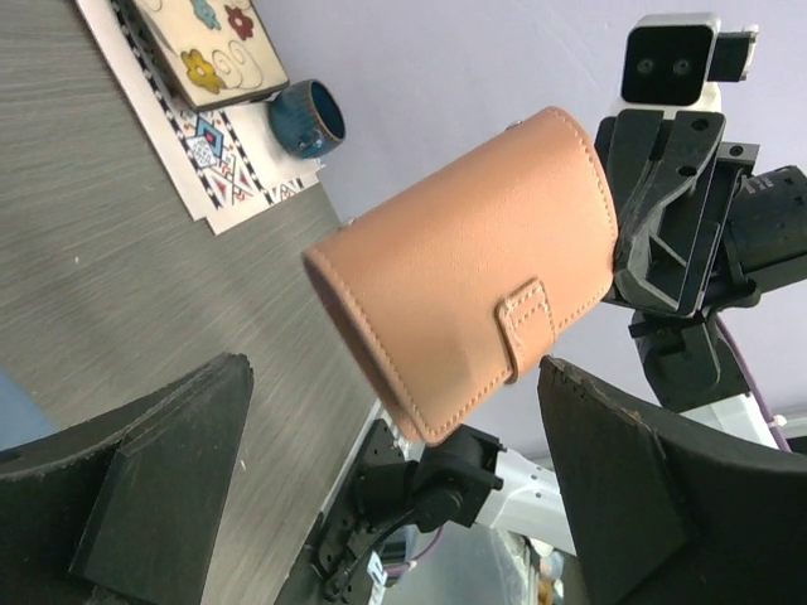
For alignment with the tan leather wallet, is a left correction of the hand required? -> No
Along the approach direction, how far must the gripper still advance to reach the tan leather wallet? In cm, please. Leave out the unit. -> 1.5
